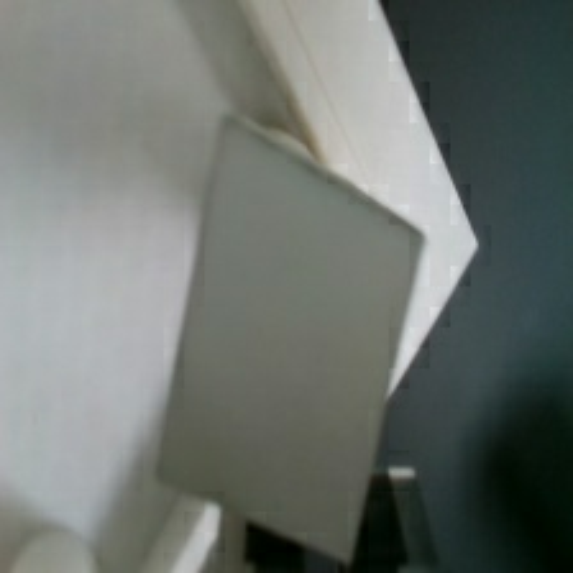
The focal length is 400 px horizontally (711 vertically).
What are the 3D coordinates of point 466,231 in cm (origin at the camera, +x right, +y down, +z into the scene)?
(5.7, -0.9, 13.1)

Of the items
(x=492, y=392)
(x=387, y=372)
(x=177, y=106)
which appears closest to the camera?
(x=387, y=372)

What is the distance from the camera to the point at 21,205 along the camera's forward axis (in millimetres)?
130

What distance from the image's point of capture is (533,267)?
171mm

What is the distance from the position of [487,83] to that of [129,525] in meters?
0.166

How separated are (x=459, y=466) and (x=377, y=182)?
9.9cm

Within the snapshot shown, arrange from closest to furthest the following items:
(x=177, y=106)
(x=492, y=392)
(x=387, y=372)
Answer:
1. (x=387, y=372)
2. (x=177, y=106)
3. (x=492, y=392)

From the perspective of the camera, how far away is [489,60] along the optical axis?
0.154m

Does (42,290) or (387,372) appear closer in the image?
(387,372)

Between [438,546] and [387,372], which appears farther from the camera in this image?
[438,546]

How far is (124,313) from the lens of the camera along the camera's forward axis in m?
0.141

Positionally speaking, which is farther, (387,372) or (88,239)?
(88,239)

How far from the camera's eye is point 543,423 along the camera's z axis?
18.5cm

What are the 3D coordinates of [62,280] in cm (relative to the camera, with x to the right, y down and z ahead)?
(-7.6, 0.0, 13.6)

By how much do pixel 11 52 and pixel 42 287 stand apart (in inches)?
1.67

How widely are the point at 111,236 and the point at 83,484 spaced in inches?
2.12

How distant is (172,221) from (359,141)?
0.065m

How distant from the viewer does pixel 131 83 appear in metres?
0.130

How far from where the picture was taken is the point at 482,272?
16.7cm

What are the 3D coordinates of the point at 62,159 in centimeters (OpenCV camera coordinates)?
(-7.3, -2.2, 13.0)

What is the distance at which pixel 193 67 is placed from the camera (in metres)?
0.132

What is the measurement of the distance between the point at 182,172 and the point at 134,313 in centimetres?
3.3

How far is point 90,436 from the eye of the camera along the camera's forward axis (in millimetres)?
146
